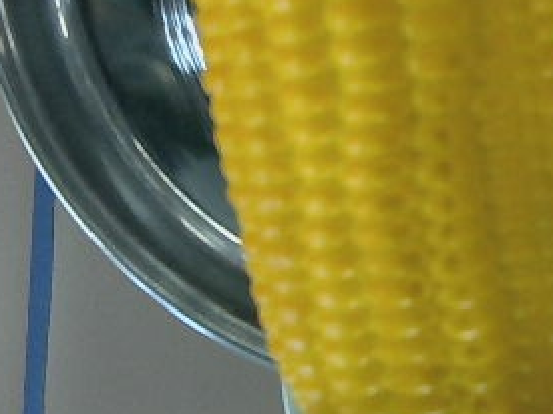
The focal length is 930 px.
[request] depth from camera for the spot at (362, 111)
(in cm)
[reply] Maybe 11.6 centimeters.
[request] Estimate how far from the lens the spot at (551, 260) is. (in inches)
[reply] Looks like 4.9 inches.
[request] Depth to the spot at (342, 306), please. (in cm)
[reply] 12.3 centimeters from the camera.
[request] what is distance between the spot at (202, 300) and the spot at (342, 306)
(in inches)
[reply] The distance is about 5.1 inches.
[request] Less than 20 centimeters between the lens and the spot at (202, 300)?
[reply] nope
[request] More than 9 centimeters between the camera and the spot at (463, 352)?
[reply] yep
